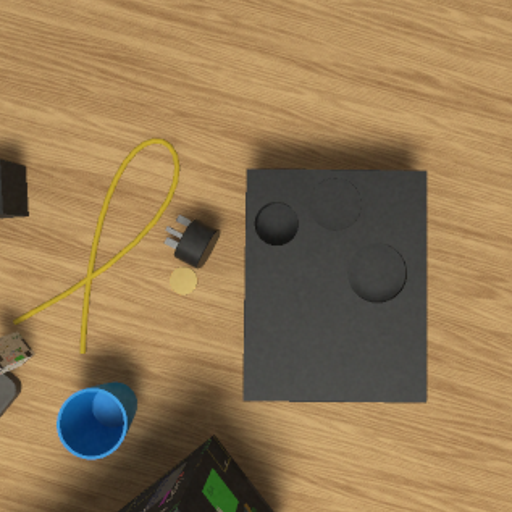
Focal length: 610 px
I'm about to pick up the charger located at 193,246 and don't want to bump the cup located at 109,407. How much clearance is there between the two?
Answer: 118 mm
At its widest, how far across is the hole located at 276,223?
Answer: 35 mm
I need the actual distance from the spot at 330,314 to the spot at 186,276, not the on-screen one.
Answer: 144 mm
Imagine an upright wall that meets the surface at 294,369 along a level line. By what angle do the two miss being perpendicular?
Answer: 0°
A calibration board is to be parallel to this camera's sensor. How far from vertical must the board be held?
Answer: 85°
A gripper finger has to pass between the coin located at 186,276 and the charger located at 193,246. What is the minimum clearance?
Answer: 9 mm
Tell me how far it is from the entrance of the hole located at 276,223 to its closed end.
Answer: 22 mm
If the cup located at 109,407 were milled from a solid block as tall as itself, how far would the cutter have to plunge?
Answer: 52 mm
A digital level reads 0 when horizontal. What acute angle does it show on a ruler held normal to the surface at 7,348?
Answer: 0°
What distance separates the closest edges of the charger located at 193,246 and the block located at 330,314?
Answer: 27 mm
